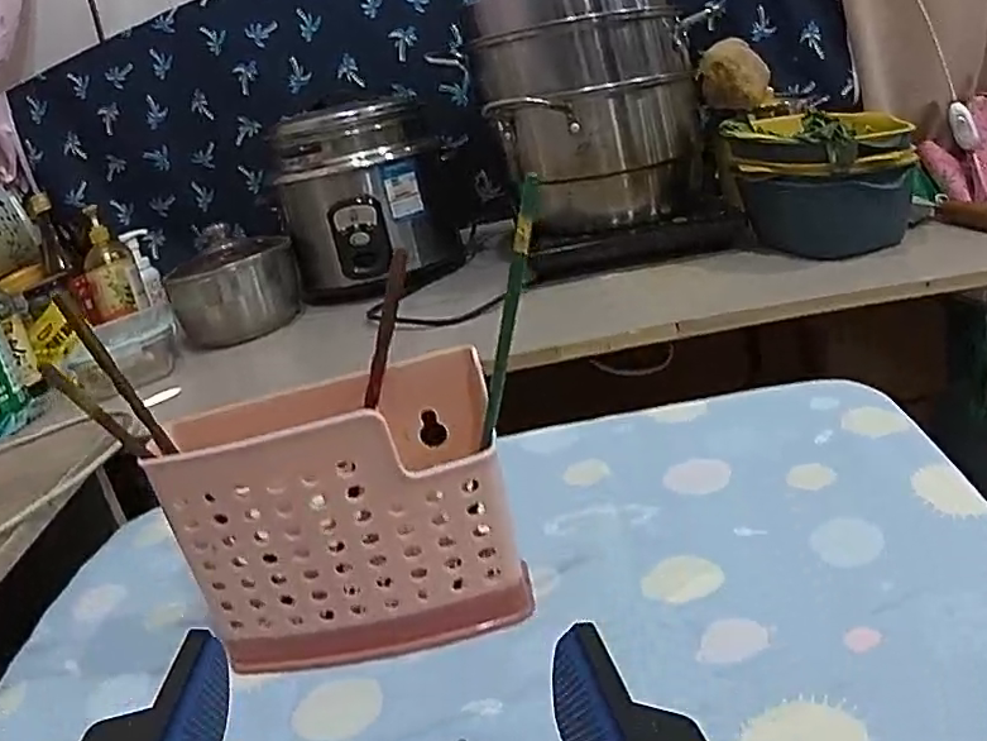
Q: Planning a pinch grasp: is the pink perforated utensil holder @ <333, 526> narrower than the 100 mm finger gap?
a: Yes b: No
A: b
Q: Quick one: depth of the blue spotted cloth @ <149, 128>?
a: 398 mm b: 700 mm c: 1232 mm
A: c
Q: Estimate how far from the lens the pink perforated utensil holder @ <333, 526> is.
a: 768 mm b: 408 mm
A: b
